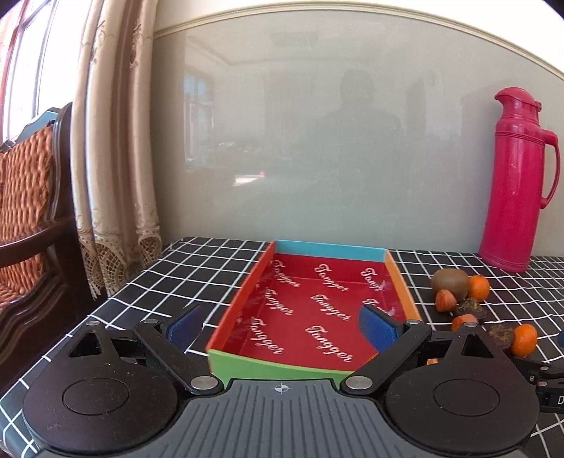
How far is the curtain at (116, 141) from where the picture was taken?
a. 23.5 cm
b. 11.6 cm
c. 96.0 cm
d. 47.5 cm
d
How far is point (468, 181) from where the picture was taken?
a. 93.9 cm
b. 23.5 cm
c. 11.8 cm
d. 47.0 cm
d
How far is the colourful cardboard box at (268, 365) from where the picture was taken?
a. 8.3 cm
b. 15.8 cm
b
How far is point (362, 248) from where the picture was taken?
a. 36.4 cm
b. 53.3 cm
a
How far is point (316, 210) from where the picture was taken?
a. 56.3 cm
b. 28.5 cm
a
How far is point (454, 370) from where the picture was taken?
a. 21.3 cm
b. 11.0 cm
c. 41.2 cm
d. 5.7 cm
d
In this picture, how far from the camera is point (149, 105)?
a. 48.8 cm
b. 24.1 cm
a
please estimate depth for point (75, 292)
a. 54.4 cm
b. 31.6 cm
a
